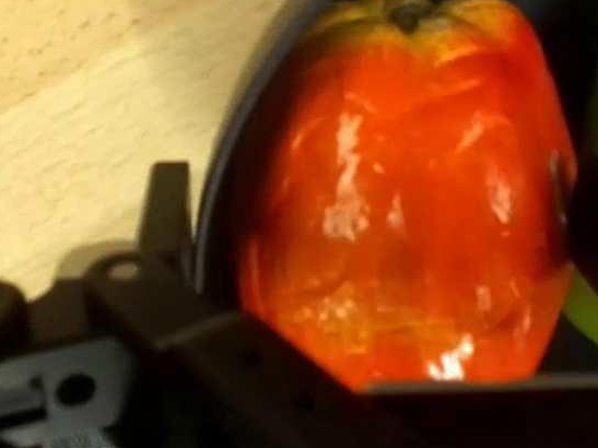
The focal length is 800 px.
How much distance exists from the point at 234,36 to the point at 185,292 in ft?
0.351

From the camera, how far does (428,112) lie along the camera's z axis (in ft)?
0.469

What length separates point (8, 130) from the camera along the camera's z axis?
0.214 m

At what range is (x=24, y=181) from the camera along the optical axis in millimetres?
223

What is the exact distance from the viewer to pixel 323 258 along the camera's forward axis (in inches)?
5.69

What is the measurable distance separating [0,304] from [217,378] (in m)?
0.037

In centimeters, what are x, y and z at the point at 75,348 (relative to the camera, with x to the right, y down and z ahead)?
(-2.9, 1.6, 10.6)

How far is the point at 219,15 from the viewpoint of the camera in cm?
19.7

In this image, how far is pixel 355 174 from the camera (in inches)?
5.59

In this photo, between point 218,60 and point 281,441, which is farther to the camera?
point 218,60

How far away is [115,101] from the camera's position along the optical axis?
0.690ft

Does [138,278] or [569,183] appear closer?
[138,278]

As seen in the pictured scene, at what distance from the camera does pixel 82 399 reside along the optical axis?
4.37 inches

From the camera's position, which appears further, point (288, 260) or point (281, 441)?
point (288, 260)

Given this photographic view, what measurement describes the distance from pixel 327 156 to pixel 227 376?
6.2 cm

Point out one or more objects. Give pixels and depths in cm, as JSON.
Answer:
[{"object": "pepper", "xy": [411, 186], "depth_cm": 14.3}]

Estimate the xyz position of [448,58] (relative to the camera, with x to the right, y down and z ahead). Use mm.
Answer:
(27, -30, 145)

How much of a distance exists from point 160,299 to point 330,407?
0.111 feet
